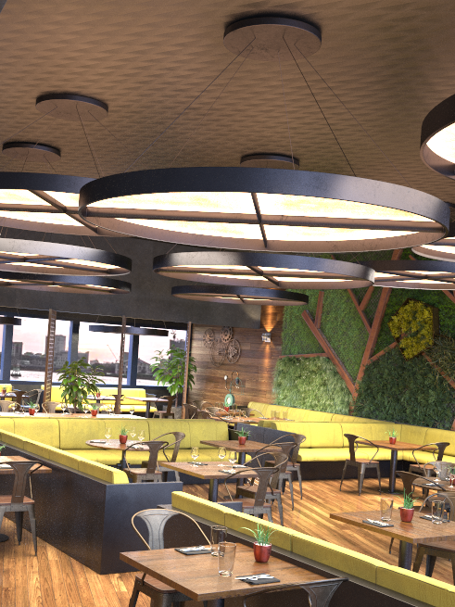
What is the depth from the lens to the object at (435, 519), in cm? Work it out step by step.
Opposite edges: (420, 518), (448, 518)
Actual size across the line of sight: about 22.8 cm
Apparent size = 448 - 420 = 28 px
Focal length: about 820 px
Depth = focal length * actual size / apparent size = 820 * 22.8 / 28 = 667.7 cm
